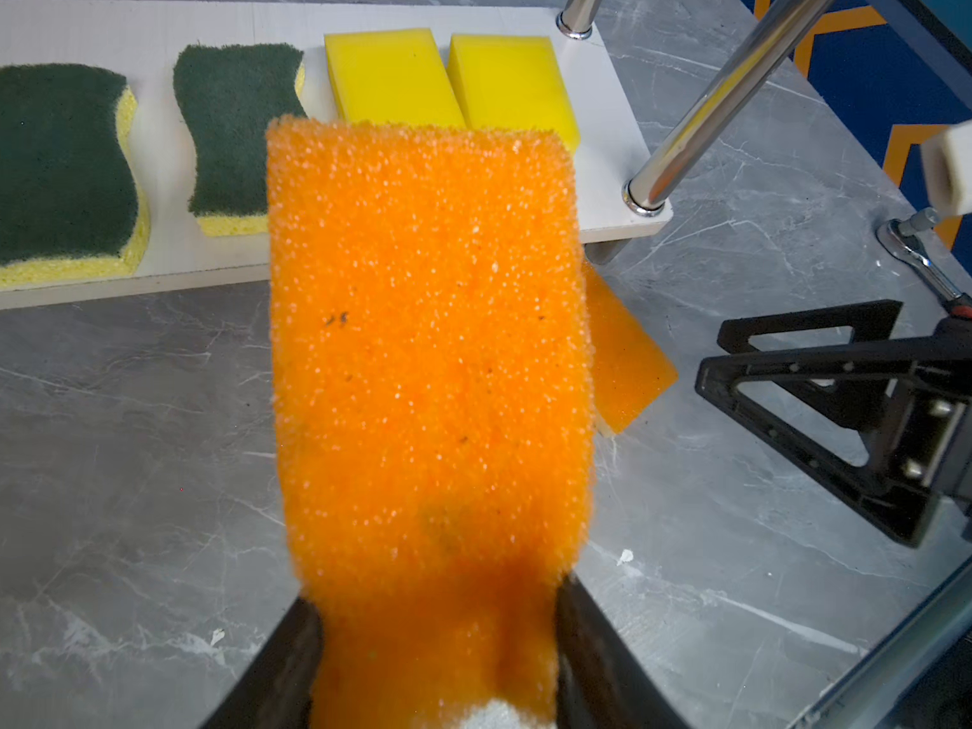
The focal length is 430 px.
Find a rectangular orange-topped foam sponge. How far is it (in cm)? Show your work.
Pixel: (429, 335)
Edge pixels: (275, 426), (593, 419)
Span in pixels = sqrt((593 - 275)^2 + (426 - 419)^2) = 318 px
Physical span ≈ 6.4 cm
Distance = focal length * physical span / span in pixels = 430 * 6.4 / 318 = 8.7 cm
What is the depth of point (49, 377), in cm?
26.2
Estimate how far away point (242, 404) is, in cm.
27.5
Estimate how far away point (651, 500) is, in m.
0.30
